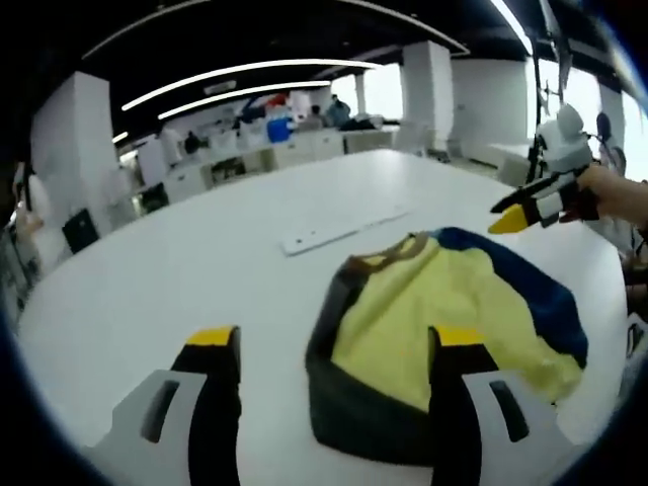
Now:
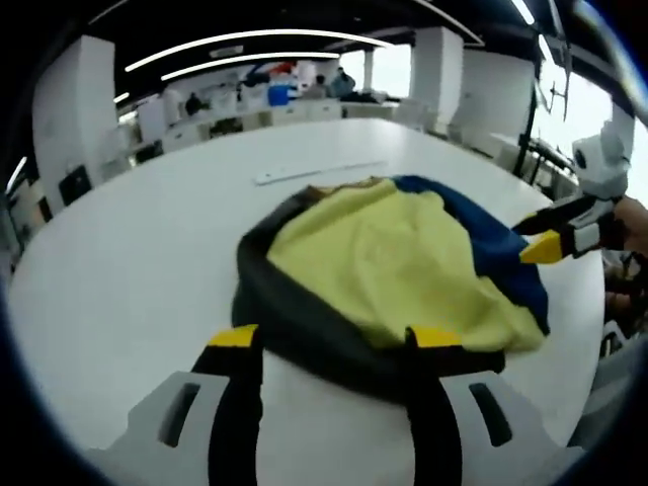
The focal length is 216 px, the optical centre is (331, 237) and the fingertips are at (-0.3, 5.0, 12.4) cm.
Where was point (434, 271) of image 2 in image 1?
[502, 354]
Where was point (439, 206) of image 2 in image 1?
[489, 267]
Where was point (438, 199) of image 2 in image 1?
[486, 259]
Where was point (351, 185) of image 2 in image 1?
[398, 253]
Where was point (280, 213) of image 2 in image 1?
[336, 303]
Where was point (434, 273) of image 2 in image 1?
[503, 356]
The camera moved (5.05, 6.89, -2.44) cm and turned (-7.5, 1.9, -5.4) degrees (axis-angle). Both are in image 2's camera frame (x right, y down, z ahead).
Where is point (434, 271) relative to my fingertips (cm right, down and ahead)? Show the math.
In image 1: (502, 354)
Lens distortion: too large to triangulate
Depth by eye ≈ 15.3 cm
Right of the camera ≈ 8.0 cm
Down from the camera ≈ 2.7 cm
From the fingertips = (right, down, depth) − fingertips = (8.0, 2.7, 15.3) − (-0.3, 5.0, 12.4) = (8.3, -2.3, 2.9) cm
Is that point where the fingertips would close? no
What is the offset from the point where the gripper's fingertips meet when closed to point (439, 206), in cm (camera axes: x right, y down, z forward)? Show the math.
In image 1: (489, 267)
Lens distortion: too large to triangulate
Depth by eye ≈ 24.5 cm
Right of the camera ≈ 13.6 cm
Down from the camera ≈ -4.0 cm
From the fingertips = (right, down, depth) − fingertips = (13.6, -4.0, 24.5) − (-0.3, 5.0, 12.4) = (13.9, -9.0, 12.1) cm
Is that point where the fingertips would close? no
